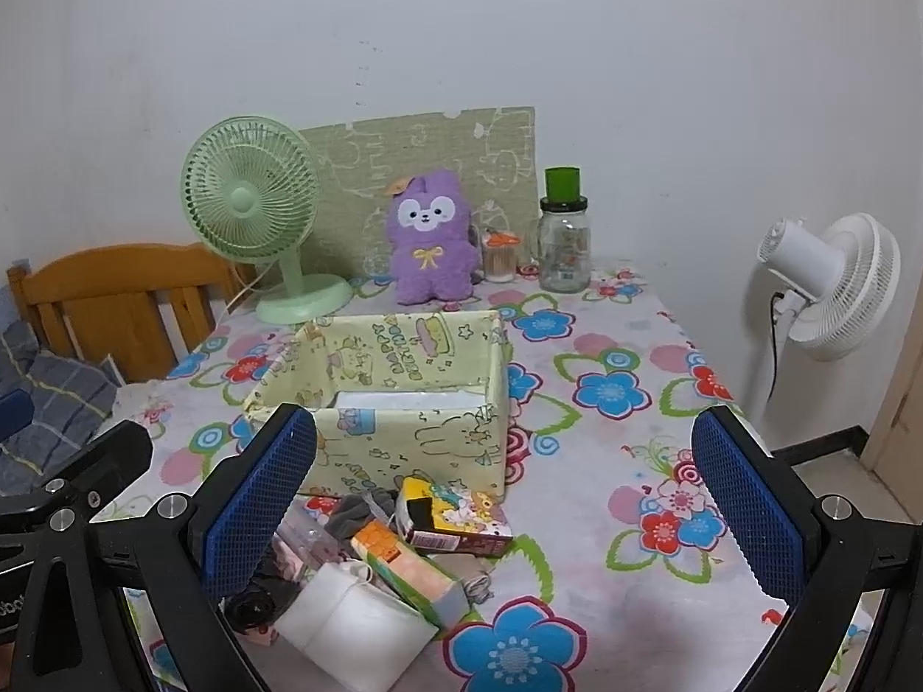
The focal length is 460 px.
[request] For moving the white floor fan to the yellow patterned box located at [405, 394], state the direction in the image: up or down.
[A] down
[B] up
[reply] A
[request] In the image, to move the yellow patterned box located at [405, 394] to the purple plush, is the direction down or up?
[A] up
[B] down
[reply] A
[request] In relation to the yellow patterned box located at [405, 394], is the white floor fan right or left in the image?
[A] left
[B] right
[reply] B
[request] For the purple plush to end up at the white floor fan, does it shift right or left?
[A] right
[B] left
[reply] A
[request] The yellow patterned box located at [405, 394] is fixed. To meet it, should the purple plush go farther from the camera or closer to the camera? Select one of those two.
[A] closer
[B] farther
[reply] A
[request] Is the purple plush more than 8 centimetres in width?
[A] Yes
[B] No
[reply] A
